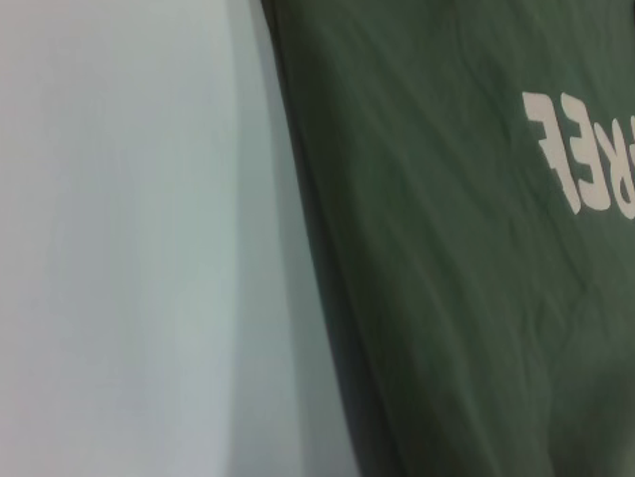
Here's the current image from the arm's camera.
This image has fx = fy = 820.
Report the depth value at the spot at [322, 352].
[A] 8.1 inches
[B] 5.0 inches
[A]
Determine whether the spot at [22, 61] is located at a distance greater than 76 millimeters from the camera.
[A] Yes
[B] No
[A]
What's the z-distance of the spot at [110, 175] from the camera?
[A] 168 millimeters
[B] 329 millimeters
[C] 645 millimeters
[A]
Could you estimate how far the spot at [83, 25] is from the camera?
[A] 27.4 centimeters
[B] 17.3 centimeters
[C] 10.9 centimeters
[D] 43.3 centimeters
[B]
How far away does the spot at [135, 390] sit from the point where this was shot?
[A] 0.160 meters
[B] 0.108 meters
[A]
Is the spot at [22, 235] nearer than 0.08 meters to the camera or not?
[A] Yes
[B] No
[B]
